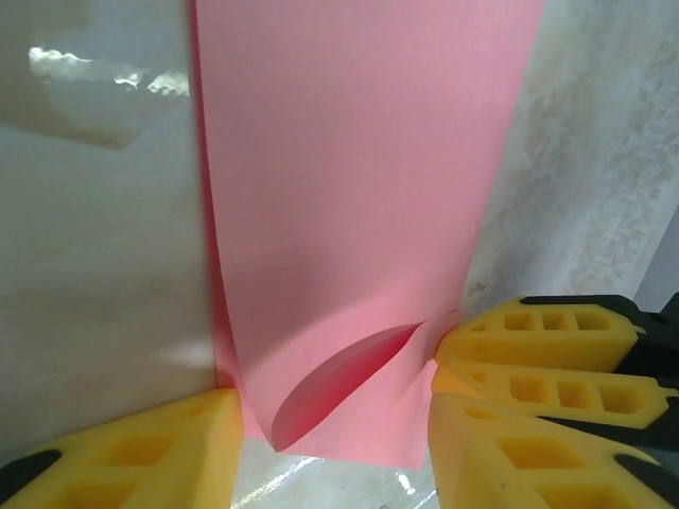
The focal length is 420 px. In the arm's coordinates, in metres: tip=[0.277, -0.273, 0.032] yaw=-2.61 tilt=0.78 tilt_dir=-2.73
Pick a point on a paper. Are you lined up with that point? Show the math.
Paper: pixel (359, 113)
Where the gripper would land if it went straight down: (294, 374)
Offset right in the image ≈ 0.020 m
Offset up in the image ≈ 0.060 m
Image right, in the arm's axes = (cos(yaw), sin(yaw)) = (cos(-2.61), sin(-2.61)) = (-0.862, -0.507)
Image up, in the arm's axes = (-sin(yaw), cos(yaw)) = (0.507, -0.862)
Move = offset right · image right + offset up · image up = 0.020 · (-0.862, -0.507) + 0.060 · (0.507, -0.862) = (0.013, -0.062) m
Target = tip + move = (0.277, -0.273) + (0.013, -0.062) = (0.290, -0.335) m
Distance to move = √(0.013² + (-0.062)²) = 0.063 m
Lined up (within 0.02 m)? 0.063 ≥ 0.02, so no
